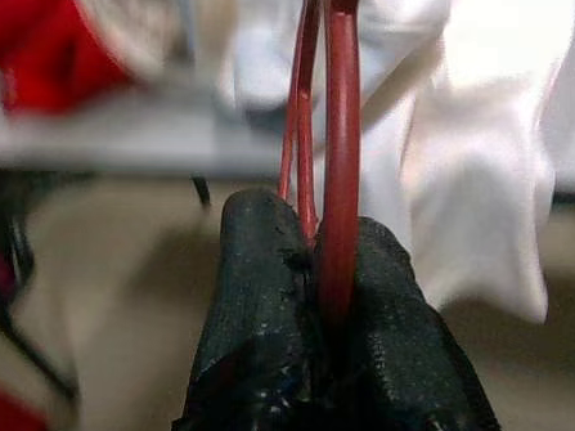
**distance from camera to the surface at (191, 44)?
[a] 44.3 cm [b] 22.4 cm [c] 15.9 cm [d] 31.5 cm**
[d] 31.5 cm

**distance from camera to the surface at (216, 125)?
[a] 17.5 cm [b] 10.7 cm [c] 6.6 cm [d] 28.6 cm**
[d] 28.6 cm

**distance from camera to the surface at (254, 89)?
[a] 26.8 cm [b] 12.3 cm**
[a] 26.8 cm

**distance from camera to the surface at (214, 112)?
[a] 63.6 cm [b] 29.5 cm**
[b] 29.5 cm

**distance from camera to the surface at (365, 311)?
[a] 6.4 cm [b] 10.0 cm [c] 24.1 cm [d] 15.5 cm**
[a] 6.4 cm

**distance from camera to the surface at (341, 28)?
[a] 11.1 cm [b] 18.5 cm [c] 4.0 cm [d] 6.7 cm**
[d] 6.7 cm

